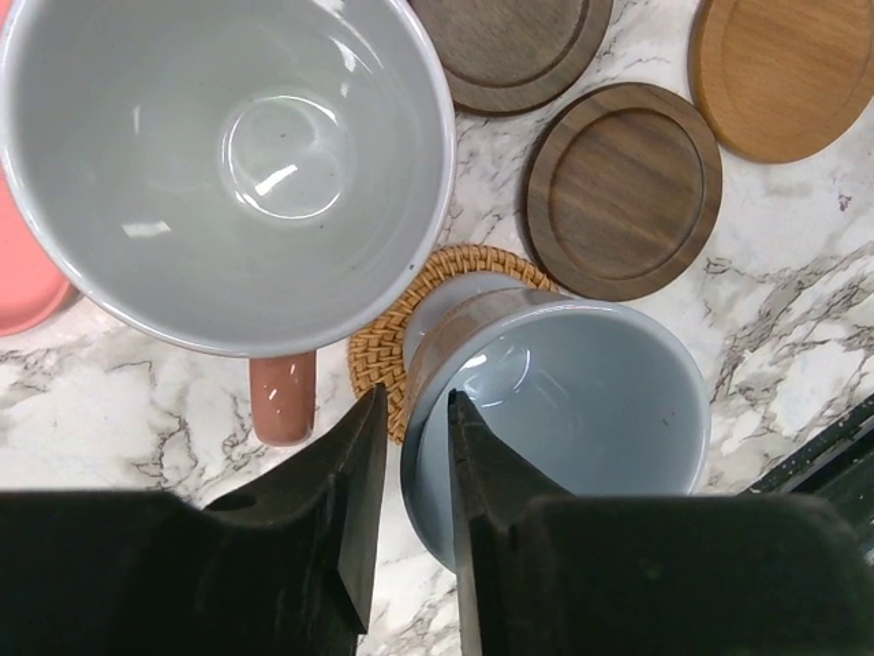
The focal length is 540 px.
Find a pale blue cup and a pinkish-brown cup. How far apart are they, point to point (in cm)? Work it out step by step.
Pale blue cup: at (574, 412), depth ≈ 18.6 cm
Pinkish-brown cup: at (220, 164), depth ≈ 18.0 cm
Offset in the image plane ≈ 14.8 cm
Depth offset = 18.6 - 18.0 = 0.6 cm
Distance = √(offset in the image plane² + depth offset²) = √(14.8² + 0.6²) = 14.8 cm
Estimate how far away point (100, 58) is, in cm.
10.4
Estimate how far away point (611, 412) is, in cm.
17.2
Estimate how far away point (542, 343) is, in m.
0.193
